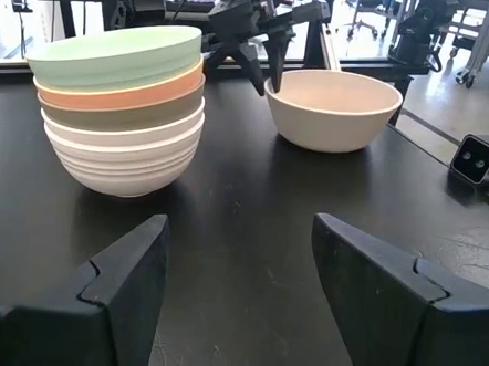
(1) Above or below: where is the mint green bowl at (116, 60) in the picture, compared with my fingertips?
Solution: In the picture, the mint green bowl at (116, 60) is above the fingertips.
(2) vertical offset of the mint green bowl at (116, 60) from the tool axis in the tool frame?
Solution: It's 4 centimeters up.
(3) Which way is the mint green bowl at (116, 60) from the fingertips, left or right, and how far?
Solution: That's 8 centimeters left.
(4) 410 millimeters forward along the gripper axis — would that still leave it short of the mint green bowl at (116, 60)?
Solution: No
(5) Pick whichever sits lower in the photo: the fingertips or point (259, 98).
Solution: In the photo, the fingertips appear lower than point (259, 98).
